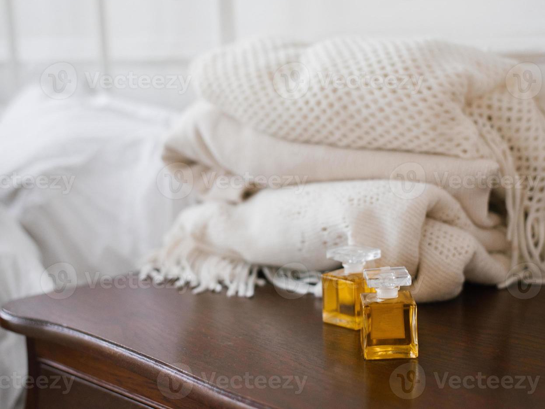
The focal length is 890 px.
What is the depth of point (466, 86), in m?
0.904
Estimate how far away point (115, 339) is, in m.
0.815
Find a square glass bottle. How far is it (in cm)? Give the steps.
Location: (388, 316)
Endpoints: (386, 267), (391, 358)
Apparent size = √((391 - 386)² + (358 - 267)²) = 91 px
Real size ≈ 7.8 cm
Distance from the camera = focal length · real size / apparent size = 890 · 7.8 / 91 = 76.3 cm
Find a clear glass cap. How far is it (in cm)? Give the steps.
Location: (353, 256)
Endpoints: (326, 256), (381, 256)
Apparent size = 381 - 326 = 55 px
Real size ≈ 5.1 cm
Distance from the camera = focal length · real size / apparent size = 890 · 5.1 / 55 = 82.5 cm
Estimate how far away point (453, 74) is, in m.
0.898
